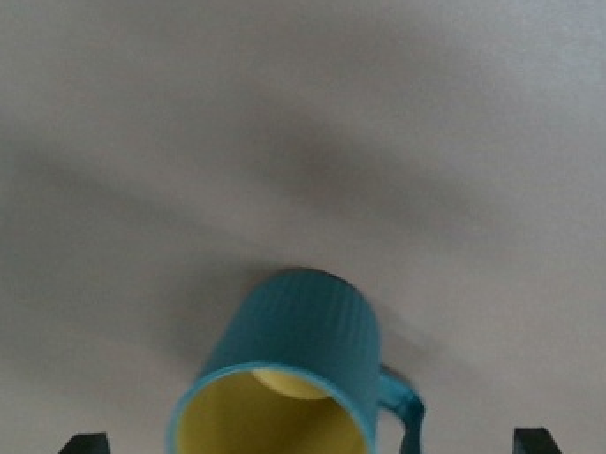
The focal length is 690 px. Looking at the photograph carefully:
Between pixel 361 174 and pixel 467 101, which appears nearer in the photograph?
pixel 467 101

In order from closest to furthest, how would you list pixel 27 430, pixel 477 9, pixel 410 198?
pixel 477 9, pixel 410 198, pixel 27 430

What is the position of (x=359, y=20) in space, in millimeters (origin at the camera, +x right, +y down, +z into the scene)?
(25, -92, 298)

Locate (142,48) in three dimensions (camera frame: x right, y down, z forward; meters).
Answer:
(-0.074, -0.083, 0.321)

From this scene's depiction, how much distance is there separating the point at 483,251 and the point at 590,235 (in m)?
0.050

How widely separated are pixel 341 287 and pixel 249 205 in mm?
60

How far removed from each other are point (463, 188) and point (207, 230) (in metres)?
0.127

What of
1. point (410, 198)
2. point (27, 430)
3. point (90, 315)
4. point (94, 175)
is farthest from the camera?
point (27, 430)

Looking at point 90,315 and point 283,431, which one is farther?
point 90,315

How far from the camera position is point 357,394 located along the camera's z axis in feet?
0.864

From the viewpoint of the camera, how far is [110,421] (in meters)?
0.393

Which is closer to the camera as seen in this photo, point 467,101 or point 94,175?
point 467,101

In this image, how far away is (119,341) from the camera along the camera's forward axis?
375mm

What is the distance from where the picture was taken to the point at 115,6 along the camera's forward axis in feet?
1.038

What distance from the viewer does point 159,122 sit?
33.1cm

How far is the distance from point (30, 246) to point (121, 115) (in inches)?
3.49

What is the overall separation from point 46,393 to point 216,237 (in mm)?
140

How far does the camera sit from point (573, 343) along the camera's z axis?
1.081ft

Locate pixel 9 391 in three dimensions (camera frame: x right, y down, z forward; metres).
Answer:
(-0.163, 0.091, 0.398)

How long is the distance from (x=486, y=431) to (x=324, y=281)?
0.119 metres

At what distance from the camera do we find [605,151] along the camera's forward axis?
11.70 inches

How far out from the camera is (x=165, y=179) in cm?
34.0

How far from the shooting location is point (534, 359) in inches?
13.23
